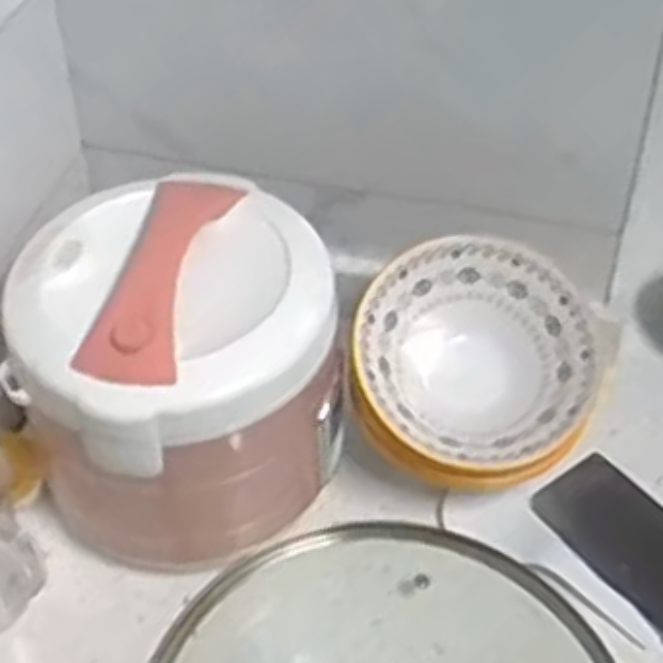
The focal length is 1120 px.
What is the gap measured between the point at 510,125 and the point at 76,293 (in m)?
0.352

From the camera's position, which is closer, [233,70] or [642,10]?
[642,10]

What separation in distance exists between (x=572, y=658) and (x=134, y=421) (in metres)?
0.352

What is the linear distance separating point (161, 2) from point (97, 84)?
0.102 metres

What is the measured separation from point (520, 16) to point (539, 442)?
0.297 meters

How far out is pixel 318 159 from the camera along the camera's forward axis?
0.936 m

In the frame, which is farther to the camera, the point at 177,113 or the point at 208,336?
the point at 177,113

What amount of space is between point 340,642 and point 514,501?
0.569 ft

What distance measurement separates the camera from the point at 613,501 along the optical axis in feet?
2.887

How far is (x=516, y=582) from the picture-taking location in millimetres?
845

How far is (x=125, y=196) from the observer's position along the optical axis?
2.668 feet

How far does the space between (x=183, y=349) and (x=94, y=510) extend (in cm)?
17.7

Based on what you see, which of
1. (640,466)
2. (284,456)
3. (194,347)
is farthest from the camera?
(640,466)

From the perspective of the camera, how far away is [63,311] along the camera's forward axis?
73.3 centimetres

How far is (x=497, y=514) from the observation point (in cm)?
87.9

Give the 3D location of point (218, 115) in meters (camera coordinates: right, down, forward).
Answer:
(-0.096, -0.182, 0.924)

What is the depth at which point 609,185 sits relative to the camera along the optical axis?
85.1cm

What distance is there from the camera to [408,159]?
2.981 feet

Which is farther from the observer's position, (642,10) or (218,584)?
(218,584)

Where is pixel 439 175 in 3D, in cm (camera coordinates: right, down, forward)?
(8.8, -12.8, 90.9)

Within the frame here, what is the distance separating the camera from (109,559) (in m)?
0.850

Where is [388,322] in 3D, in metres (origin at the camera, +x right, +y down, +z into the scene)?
(0.043, -0.008, 0.851)

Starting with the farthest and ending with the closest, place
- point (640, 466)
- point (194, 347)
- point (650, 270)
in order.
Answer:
1. point (650, 270)
2. point (640, 466)
3. point (194, 347)
